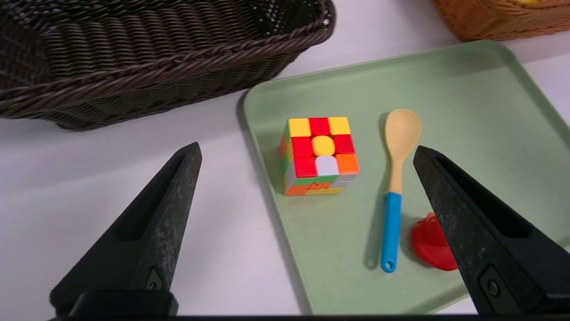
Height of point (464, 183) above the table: 18.9 cm.
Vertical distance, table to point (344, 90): 0.0 cm.
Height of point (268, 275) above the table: 0.0 cm.
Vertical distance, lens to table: 27.2 cm.
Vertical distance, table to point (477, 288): 18.9 cm.
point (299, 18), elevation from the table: 6.9 cm.
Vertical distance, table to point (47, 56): 1.5 cm.
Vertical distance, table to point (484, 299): 19.1 cm.
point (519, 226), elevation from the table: 20.2 cm.
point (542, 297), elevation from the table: 21.2 cm.
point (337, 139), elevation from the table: 5.8 cm.
